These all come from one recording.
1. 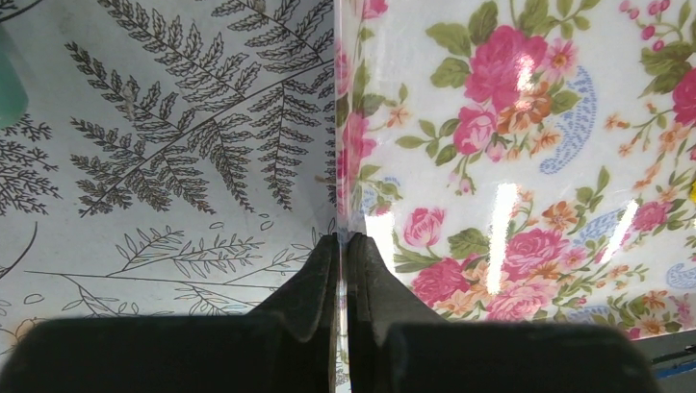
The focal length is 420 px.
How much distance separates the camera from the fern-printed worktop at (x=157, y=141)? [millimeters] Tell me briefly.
It's 123mm away.
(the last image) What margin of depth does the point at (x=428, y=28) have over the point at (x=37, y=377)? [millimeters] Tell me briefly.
About 84mm.
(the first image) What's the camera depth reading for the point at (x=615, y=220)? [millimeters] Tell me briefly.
I'd estimate 171mm.
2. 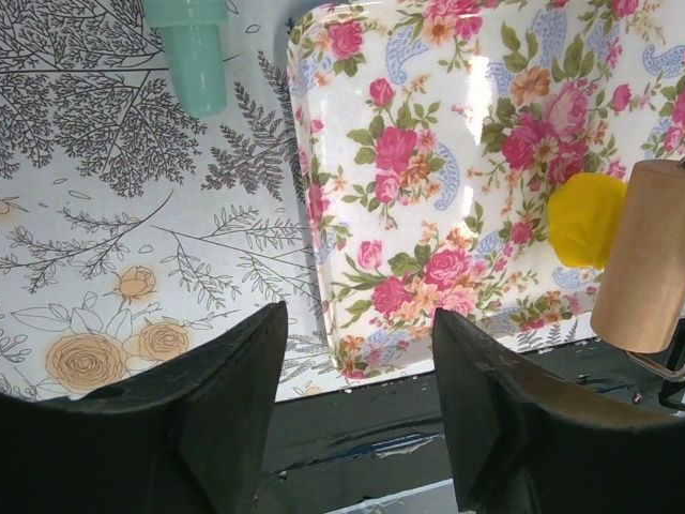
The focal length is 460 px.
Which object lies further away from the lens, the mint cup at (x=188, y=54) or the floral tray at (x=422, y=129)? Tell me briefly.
The floral tray is farther.
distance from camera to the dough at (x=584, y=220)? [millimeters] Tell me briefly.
It's about 262mm away.
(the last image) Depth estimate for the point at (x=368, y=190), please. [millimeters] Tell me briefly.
255mm.
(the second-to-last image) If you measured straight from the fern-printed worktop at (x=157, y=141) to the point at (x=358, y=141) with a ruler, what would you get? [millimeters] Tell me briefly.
I get 60mm.
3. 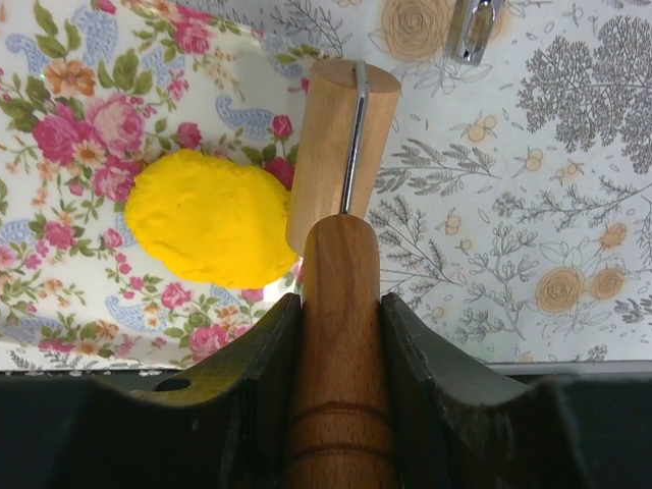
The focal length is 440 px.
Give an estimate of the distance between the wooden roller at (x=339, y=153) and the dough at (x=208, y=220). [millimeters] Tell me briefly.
That's roughly 102mm.
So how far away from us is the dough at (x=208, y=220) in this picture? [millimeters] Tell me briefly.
Close to 260mm.
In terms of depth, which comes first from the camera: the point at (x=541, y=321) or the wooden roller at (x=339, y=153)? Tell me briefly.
Going with the wooden roller at (x=339, y=153).
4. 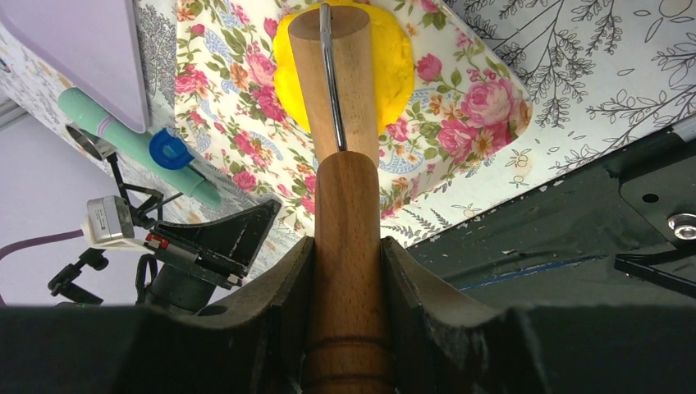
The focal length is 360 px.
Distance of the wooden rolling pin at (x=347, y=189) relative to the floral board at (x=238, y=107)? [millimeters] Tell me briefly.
Somewhere around 211mm.
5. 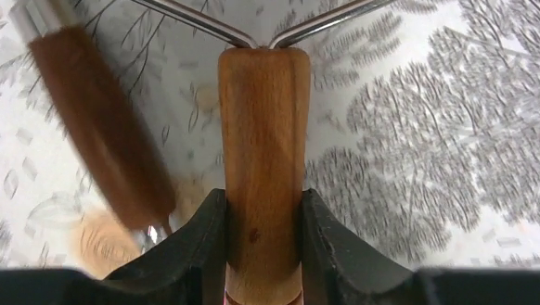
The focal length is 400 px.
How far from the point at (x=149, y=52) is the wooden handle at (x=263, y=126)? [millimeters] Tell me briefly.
Approximately 64mm.
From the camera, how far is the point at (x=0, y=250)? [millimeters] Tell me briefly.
Its depth is about 191mm.
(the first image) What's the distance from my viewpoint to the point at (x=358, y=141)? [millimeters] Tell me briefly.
Its depth is about 132mm.
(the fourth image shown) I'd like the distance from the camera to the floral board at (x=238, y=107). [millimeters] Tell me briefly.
Its depth is about 312mm.
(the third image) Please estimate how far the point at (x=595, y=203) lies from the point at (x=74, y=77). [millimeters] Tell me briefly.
My estimate is 341mm.
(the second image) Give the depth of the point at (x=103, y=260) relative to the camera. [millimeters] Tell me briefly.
Somewhere near 237mm.
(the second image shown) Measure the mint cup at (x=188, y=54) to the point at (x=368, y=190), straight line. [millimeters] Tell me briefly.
112mm
